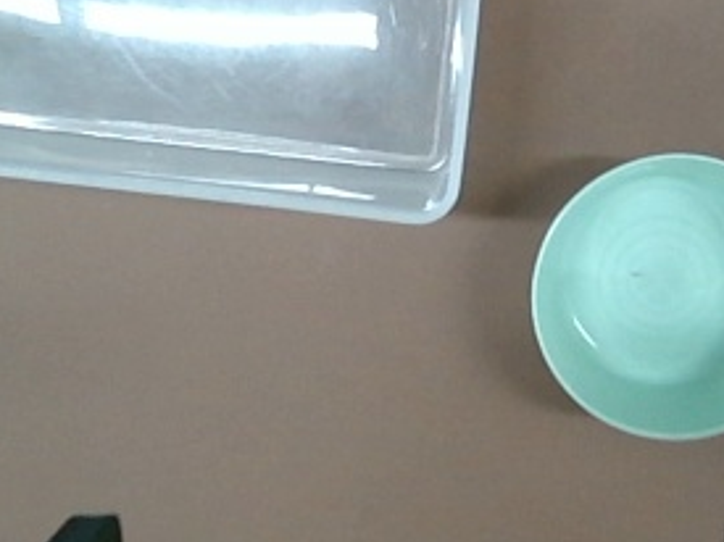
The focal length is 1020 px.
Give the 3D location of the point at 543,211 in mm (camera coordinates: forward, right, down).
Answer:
(454, 82, -27)

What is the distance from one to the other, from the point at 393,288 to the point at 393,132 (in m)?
0.071

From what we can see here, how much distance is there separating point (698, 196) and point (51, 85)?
0.296 metres

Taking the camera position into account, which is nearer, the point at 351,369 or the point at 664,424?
the point at 664,424

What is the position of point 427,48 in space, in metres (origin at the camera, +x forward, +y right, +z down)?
(0.448, 0.030, -0.099)

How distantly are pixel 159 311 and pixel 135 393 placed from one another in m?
0.040

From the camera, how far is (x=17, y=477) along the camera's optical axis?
1.664 ft

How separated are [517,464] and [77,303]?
21.5 cm

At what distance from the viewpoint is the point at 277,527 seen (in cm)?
49.4

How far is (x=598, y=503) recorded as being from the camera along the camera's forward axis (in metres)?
0.471

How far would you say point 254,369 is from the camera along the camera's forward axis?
48.4cm

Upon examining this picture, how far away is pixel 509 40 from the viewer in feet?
1.452

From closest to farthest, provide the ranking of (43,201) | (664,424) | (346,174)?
(664,424) → (346,174) → (43,201)

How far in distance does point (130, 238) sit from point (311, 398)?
0.111 m

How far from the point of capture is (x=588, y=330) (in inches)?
18.08

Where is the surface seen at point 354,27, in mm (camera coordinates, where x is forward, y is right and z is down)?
(451, -3, -109)

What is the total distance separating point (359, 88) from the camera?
45.5 centimetres

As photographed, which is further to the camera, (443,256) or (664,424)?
(443,256)

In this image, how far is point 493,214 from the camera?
0.457 m

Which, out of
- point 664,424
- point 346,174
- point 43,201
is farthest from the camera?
point 43,201

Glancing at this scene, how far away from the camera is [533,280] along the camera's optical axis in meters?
0.460

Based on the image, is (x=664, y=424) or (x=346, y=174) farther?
(x=346, y=174)

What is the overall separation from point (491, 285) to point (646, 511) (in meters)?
0.128
